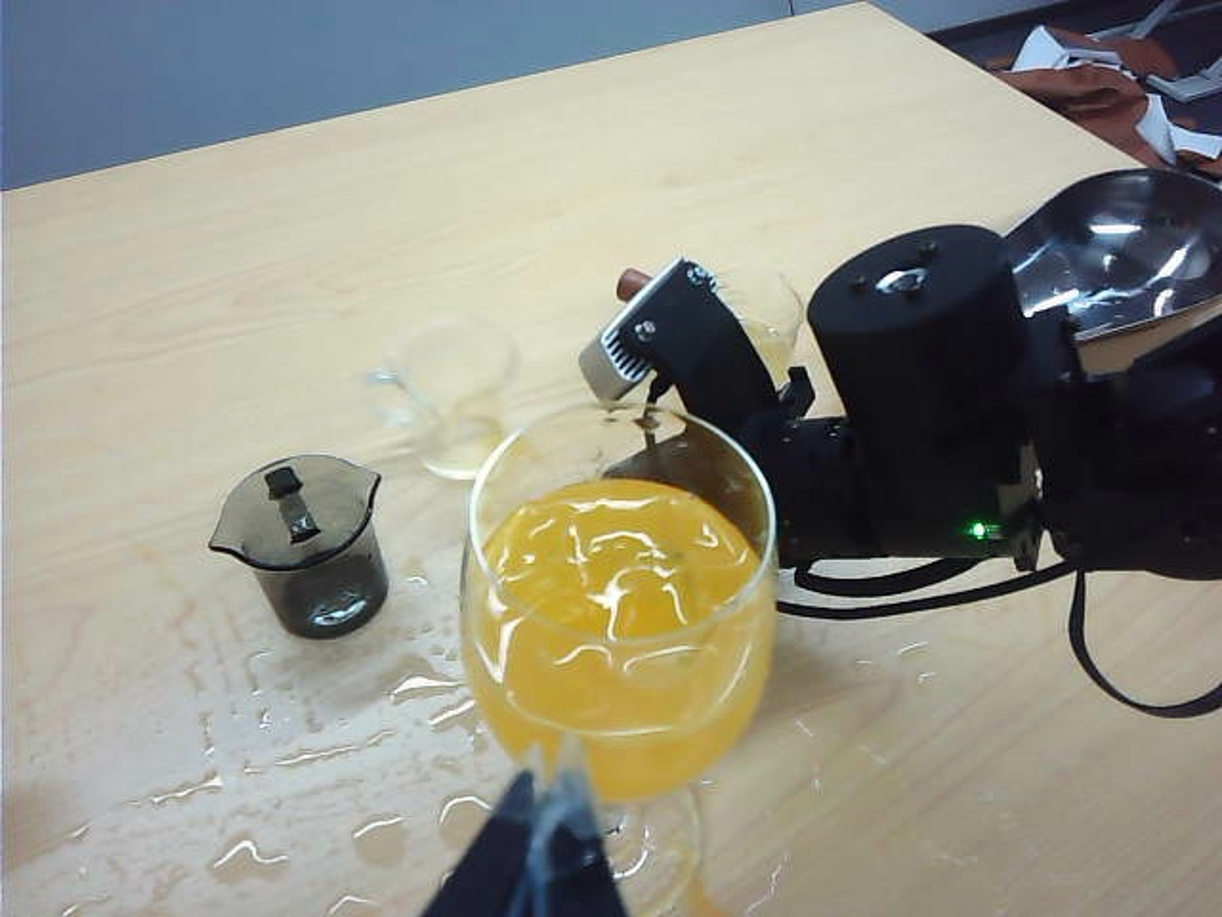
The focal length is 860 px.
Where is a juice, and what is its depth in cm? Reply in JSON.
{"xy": [608, 640], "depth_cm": 18.6}
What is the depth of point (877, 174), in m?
0.65
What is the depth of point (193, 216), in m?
0.58
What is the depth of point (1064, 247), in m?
0.56
